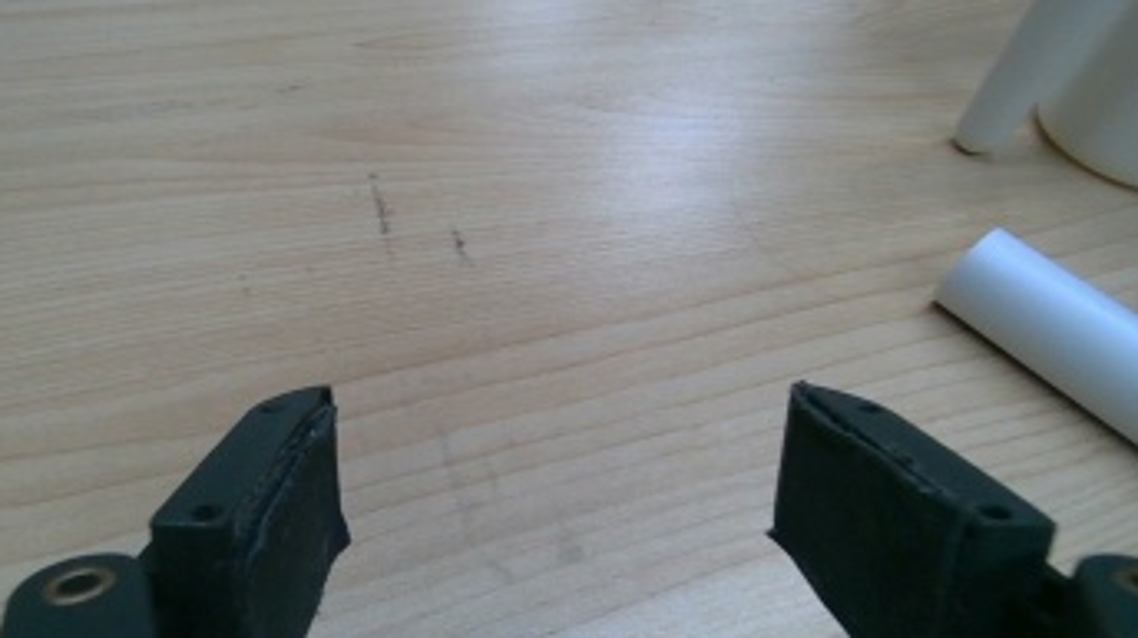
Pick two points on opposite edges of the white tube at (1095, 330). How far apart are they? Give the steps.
Actual size ≈ 2.6 cm
Endpoints: (1058, 384), (1117, 301)
Size in the image = √((1117 − 1058)² + (384 − 301)²) = 102 px
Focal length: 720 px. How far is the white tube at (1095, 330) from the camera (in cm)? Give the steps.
Distance = focal length × actual size / size in the image = 720 × 2.6 / 102 = 18.4 cm
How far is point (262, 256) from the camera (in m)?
0.209
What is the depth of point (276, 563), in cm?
7.4
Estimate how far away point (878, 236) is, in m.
0.232
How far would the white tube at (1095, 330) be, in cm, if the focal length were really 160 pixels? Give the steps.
Distance = focal length × actual size / size in the image = 160 × 2.6 / 102 = 4.1 cm
